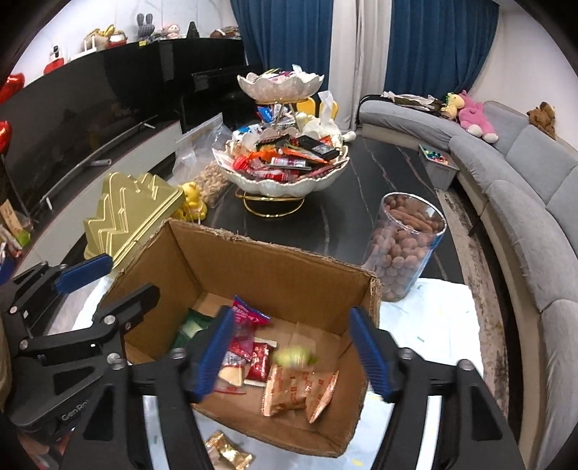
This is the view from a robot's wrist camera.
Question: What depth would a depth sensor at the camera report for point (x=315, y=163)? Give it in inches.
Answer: 15.6 inches

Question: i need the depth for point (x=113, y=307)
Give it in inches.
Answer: 3.7 inches

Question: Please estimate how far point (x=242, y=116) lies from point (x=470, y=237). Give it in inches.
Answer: 81.7 inches

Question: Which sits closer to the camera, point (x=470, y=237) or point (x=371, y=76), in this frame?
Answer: Point (x=470, y=237)

